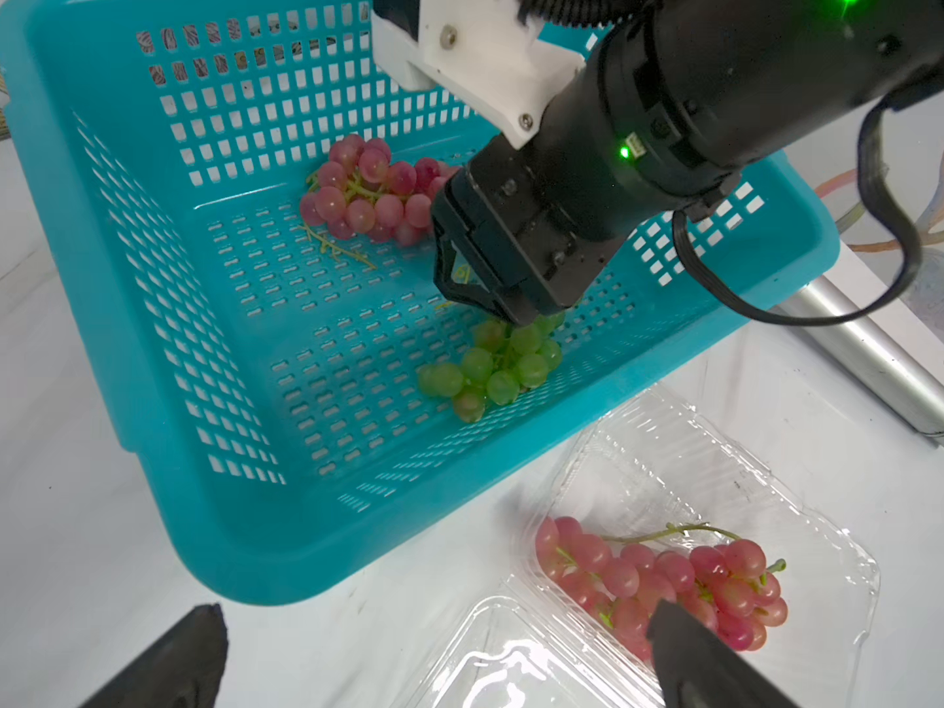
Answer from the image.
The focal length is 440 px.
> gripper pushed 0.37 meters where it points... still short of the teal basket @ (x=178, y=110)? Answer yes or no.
No.
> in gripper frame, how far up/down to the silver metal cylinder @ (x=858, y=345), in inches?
The gripper should go 1.5 inches down.
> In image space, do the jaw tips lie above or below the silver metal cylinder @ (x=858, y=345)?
The jaw tips appear below the silver metal cylinder @ (x=858, y=345) in the image.
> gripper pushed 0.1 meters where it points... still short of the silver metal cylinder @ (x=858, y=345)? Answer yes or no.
Yes.
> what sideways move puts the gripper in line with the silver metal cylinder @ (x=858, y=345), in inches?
12.4 inches to the right.
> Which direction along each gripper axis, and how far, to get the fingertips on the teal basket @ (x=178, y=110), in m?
Move 0.140 meters to the left, 0.104 meters up and 0.209 meters forward.
